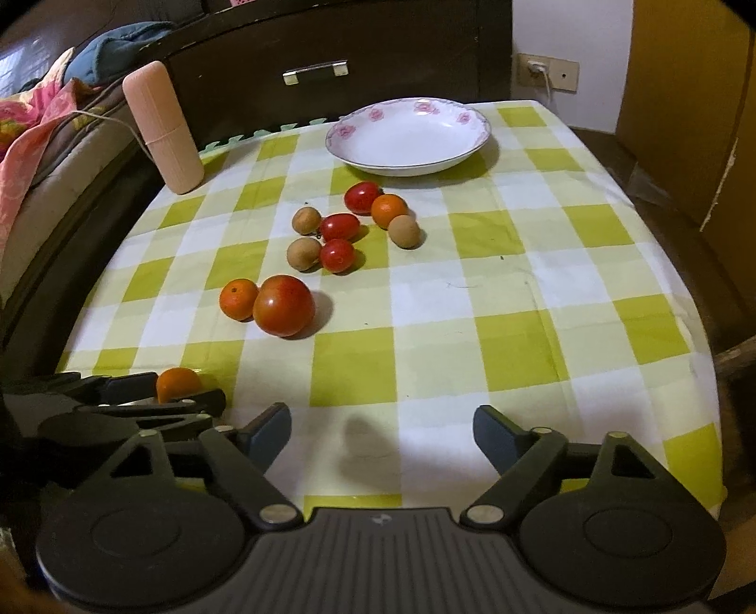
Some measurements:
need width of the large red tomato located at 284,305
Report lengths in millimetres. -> 42 mm, roughly.
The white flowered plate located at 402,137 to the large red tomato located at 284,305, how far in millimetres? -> They're about 281 mm apart.
